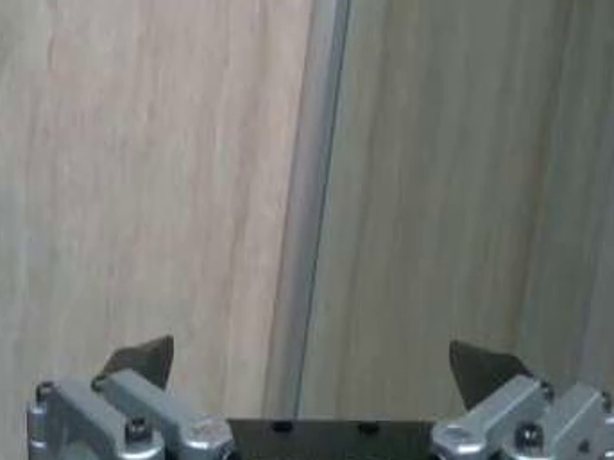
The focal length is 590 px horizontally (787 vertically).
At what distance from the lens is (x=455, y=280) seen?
24.37 inches

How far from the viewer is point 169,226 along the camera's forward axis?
0.66 metres

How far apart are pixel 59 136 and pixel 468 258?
1.380ft

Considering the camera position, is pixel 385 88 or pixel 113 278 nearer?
pixel 113 278

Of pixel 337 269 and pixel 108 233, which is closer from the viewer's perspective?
pixel 108 233

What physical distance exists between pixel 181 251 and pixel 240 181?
0.321 ft

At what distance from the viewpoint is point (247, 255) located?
0.74 meters

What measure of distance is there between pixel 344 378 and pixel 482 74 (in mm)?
325

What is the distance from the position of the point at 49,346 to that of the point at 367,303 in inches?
14.11

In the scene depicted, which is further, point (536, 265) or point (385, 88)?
point (385, 88)

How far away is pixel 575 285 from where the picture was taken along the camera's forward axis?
55.6cm

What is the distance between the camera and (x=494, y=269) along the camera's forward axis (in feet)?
1.94

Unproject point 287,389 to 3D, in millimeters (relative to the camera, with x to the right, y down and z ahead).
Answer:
(-26, 157, 786)

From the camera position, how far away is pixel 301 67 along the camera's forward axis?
74.8 cm

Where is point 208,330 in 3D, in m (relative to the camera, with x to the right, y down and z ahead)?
(-0.121, 0.091, 0.722)

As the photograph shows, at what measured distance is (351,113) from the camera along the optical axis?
0.73 metres

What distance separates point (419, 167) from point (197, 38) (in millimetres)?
272

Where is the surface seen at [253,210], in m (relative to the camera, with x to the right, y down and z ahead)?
(-0.068, -0.020, 0.733)

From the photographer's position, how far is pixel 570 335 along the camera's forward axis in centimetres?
55.9

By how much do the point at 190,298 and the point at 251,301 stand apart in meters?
0.09

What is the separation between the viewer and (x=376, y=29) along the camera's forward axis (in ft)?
2.32
